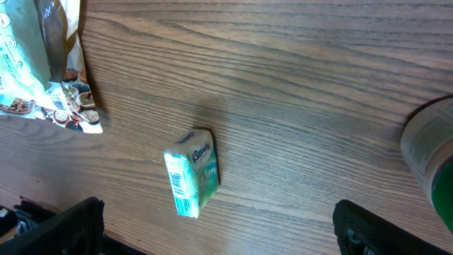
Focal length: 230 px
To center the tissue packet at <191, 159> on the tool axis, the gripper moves 0.03 m to the left and 0.04 m down.
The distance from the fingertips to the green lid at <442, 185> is 0.12 m.
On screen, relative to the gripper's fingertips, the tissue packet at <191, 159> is higher.
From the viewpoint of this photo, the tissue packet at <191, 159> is 0.20 m away.
